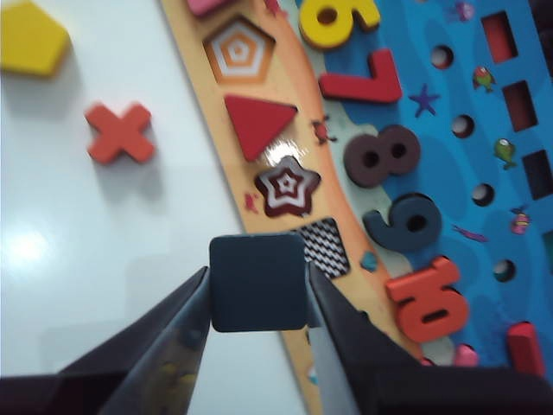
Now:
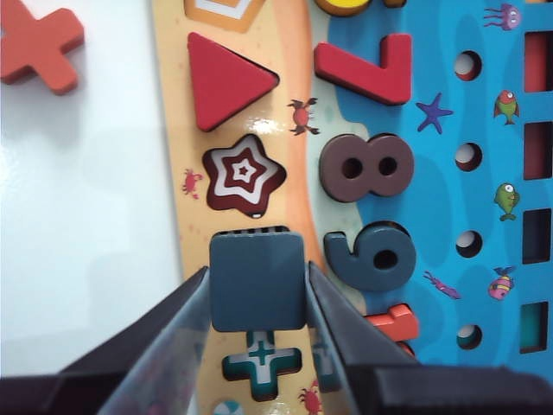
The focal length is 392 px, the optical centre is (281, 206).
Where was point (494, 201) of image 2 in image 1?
[495, 156]
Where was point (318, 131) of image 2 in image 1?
[336, 139]
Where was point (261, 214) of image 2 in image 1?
[308, 213]
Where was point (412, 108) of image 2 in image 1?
[406, 101]
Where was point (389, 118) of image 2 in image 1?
[390, 114]
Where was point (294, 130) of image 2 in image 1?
[318, 142]
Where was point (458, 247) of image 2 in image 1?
[474, 200]
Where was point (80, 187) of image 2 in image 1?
[174, 226]
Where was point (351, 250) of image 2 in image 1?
[387, 223]
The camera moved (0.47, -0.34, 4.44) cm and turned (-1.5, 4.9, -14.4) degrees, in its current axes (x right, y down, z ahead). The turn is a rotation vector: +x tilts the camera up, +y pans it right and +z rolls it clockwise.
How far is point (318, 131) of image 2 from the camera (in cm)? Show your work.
In image 1: (336, 139)
Lens distortion: small
Without the rotation = (336, 139) rotated by (1.5, -4.9, 14.4) degrees = (319, 141)
Disparity in y = 141 − 131 = 10 px
Pixels from centre = 141 − 206 = -65 px
Depth = (focal length × move down − pixels from centre × move ahead) ÷ disparity = (392 × (-0.34) − (-65) × 4.44) ÷ 10 = (-133.28 − (-288.6)) ÷ 10 = 155.32 ÷ 10 = 15.5 cm
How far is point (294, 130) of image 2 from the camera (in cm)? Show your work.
In image 1: (318, 142)
Lens distortion: small
Without the rotation = (318, 142) rotated by (1.5, -4.9, 14.4) degrees = (301, 139)
Disparity in y = 139 − 130 = 9 px, too small to triangulate
Depth by eye ≈ 15.8 cm
